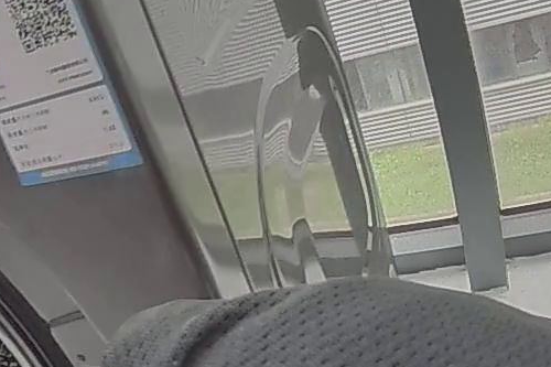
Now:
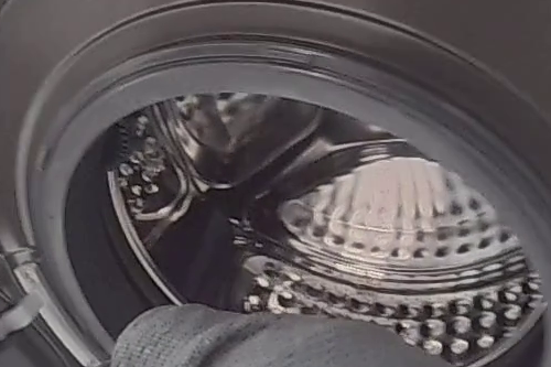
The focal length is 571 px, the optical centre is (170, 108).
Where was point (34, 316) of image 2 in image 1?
out of view
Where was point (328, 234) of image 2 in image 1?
hidden
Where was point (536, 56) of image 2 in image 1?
out of view
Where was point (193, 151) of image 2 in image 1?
out of view
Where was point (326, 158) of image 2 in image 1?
hidden
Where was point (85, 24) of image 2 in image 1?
out of view
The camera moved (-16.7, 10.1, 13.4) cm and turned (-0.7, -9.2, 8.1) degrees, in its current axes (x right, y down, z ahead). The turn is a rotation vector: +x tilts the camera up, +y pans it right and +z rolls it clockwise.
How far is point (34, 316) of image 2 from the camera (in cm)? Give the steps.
In image 1: out of view, so can't triangulate
Depth by eye ≈ 40.8 cm
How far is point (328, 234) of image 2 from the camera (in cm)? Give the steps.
In image 1: hidden, so can't triangulate
Depth by eye ≈ 62.0 cm
